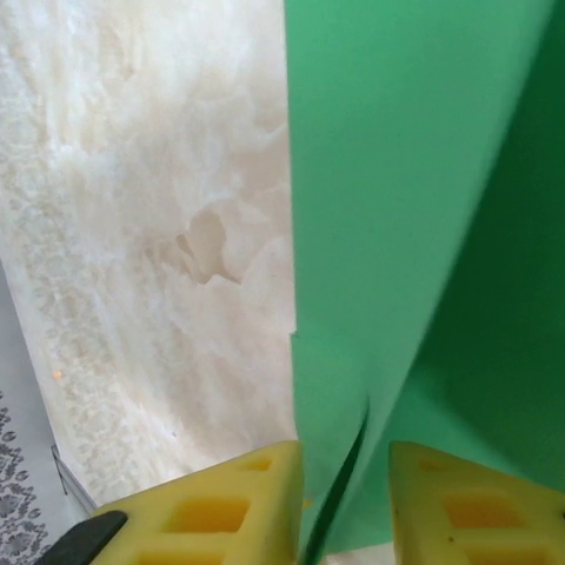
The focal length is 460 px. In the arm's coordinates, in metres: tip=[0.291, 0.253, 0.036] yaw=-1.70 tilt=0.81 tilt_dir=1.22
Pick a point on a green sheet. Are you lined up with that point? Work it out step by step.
Green sheet: at (525, 330)
Spot straight below the gripper: (424, 412)
Offset right in the picture ≈ 0.023 m
Offset up in the picture ≈ 0.028 m
Picture right, in the arm's axes = (cos(yaw), sin(yaw)) = (cos(-1.70), sin(-1.70)) = (-0.129, -0.992)
Picture up, in the arm's axes = (-sin(yaw), cos(yaw)) = (0.992, -0.129)
Move = offset right × picture right + offset up × picture up = 0.023 × (-0.129, -0.992) + 0.028 × (0.992, -0.129) = (0.025, -0.026) m
Target = tip + move = (0.291, 0.253) + (0.025, -0.026) = (0.316, 0.227) m
Length of the move = √(0.025² + (-0.026)²) = 0.036 m
Lined up (within 0.02 m)? 0.036 ≥ 0.02, so no
